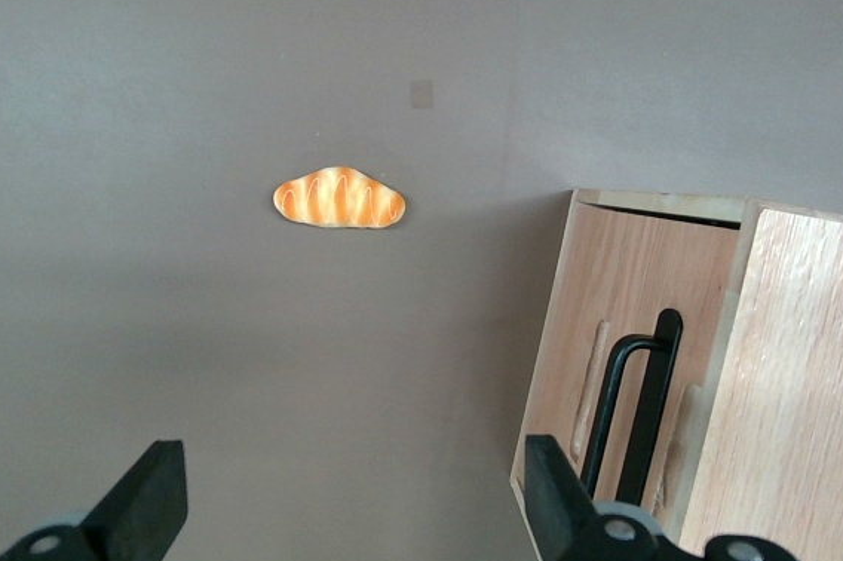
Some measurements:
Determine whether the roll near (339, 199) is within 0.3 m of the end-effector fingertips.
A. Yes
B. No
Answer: B.
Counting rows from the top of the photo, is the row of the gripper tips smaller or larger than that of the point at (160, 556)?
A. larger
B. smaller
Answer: B.
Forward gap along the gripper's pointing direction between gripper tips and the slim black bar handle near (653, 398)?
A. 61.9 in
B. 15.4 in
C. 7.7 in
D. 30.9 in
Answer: C.
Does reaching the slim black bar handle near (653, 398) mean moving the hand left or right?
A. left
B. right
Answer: B.
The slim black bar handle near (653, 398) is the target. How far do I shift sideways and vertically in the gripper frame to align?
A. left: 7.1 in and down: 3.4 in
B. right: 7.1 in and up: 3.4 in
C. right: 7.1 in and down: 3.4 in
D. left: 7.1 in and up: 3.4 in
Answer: C.
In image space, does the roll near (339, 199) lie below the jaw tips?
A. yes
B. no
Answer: B.
